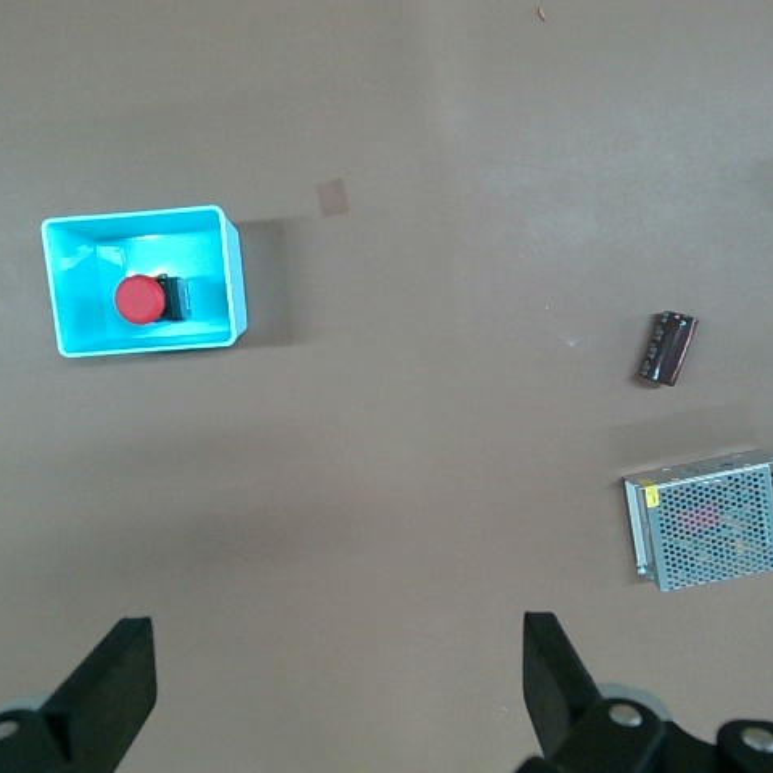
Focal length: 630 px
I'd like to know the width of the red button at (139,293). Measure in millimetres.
38
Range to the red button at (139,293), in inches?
19
